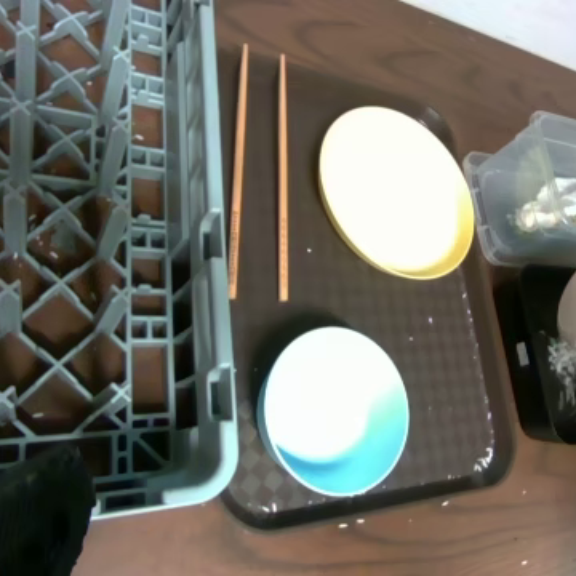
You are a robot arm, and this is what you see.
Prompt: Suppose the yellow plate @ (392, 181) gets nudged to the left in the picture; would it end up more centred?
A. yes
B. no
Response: A

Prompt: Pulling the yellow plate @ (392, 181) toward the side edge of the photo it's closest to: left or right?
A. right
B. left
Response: A

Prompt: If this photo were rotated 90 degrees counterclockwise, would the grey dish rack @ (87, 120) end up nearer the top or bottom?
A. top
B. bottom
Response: B

